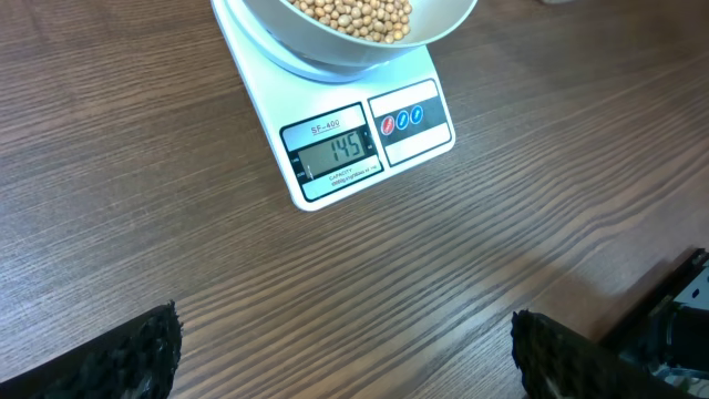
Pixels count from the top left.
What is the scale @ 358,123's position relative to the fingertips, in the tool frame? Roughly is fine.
right 0 centimeters, up 1 centimeter and forward 19 centimeters
